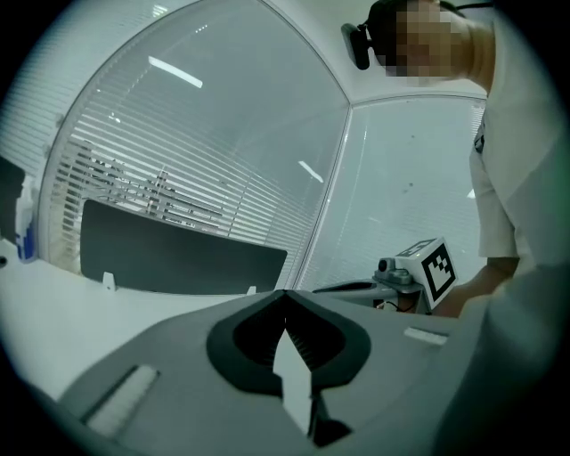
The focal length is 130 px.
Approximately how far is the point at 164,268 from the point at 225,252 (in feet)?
0.726

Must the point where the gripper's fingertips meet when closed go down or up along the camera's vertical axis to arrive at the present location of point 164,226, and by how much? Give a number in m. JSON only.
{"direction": "up", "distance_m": 0.051}

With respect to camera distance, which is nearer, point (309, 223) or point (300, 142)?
point (300, 142)

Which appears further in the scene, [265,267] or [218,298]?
[265,267]

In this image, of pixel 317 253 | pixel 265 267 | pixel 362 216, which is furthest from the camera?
pixel 317 253

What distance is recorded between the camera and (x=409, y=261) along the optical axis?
5.21 inches

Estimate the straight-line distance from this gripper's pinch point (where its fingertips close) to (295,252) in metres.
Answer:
0.741

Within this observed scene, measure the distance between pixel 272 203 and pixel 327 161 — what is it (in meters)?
0.551

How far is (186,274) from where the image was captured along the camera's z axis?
0.389m

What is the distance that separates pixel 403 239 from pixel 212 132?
989mm

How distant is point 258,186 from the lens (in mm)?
571

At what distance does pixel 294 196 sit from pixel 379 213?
1.683 ft

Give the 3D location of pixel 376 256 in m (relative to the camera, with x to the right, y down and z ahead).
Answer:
(0.501, 0.168, 0.654)

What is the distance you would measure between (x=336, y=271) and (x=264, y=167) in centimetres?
71.0

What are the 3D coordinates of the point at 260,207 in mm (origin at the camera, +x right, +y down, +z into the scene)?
(-115, -86, 601)

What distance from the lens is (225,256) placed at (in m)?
0.482

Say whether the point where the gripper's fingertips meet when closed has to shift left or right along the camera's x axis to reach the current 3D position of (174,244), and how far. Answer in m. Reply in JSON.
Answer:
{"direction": "left", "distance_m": 0.359}

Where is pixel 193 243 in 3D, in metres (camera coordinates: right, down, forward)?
(-0.305, 0.059, 0.393)

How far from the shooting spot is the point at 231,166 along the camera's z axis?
467 millimetres

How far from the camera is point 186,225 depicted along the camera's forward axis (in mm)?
392

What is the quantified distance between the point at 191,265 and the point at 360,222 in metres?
0.874

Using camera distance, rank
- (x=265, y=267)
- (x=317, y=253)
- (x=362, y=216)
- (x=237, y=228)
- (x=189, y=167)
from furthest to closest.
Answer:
(x=317, y=253) > (x=362, y=216) > (x=265, y=267) > (x=237, y=228) > (x=189, y=167)

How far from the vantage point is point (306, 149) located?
72.0cm

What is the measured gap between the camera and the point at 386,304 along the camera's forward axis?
0.109 m

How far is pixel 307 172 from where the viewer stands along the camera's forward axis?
76.6cm

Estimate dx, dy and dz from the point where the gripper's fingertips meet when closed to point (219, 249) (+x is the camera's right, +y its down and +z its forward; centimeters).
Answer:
(-25.1, 3.5, 35.0)

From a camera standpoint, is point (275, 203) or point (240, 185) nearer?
point (240, 185)
